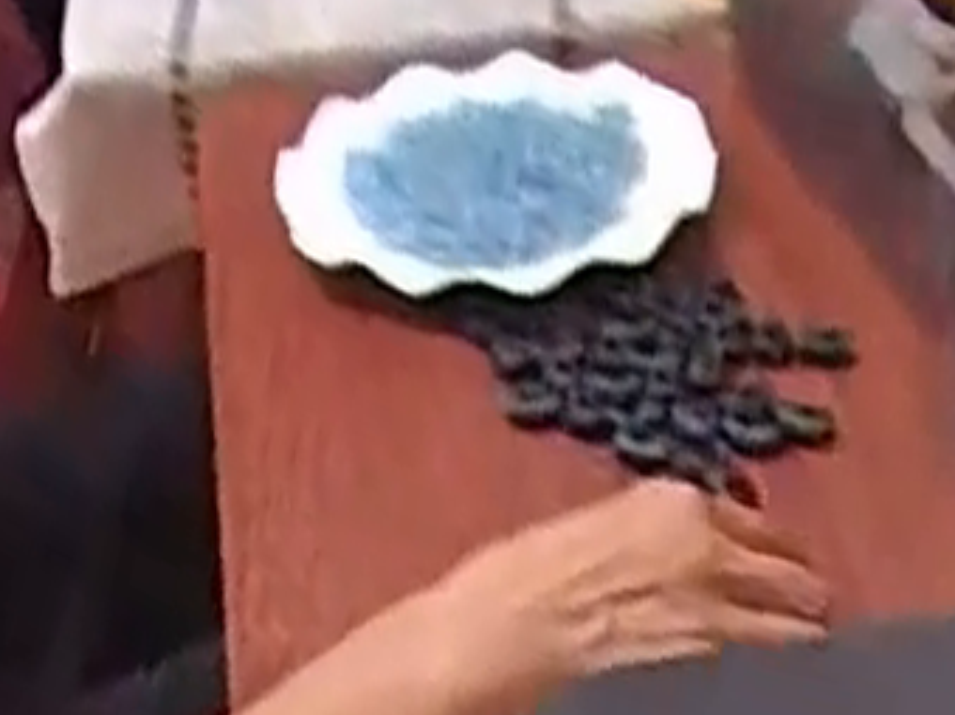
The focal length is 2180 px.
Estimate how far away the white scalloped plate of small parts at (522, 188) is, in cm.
95.3
